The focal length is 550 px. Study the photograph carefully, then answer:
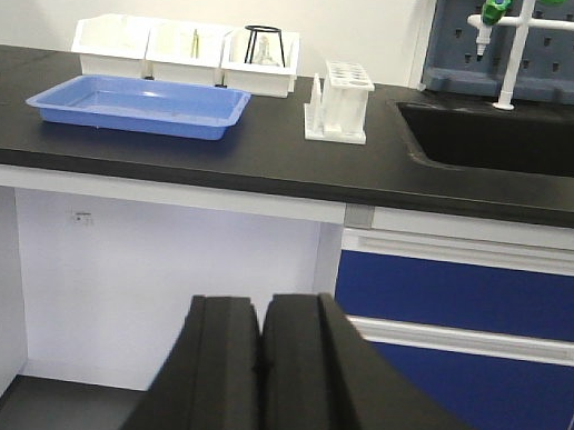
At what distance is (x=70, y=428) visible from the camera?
1244 millimetres

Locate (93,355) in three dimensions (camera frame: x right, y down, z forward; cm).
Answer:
(-46.8, 34.0, 133.2)

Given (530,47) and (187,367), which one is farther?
(530,47)

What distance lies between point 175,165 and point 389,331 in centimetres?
40.0

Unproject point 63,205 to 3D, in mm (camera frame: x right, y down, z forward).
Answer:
(-484, -21, 1172)

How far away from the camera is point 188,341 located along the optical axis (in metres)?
0.098

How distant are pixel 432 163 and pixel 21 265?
0.934m

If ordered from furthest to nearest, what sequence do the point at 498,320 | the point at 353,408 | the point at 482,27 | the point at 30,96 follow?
the point at 482,27 → the point at 30,96 → the point at 498,320 → the point at 353,408

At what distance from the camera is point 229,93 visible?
102.9 centimetres

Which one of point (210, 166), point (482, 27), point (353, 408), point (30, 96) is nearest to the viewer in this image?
point (353, 408)

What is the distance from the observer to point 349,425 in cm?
7.9

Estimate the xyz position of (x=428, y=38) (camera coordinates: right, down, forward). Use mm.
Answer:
(346, -433, 1342)

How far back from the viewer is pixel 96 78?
103.3 cm

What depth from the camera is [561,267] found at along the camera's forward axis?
783 mm

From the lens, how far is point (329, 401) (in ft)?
0.290

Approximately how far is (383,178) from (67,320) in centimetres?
89.2

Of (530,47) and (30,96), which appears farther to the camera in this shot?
(530,47)

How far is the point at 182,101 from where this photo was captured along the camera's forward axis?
3.374ft

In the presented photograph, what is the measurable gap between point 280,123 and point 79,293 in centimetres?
65.5

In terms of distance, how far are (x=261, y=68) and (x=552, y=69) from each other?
72.7cm

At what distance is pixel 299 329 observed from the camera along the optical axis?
0.344 ft

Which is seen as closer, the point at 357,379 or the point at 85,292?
the point at 357,379

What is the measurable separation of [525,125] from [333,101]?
53.4 centimetres
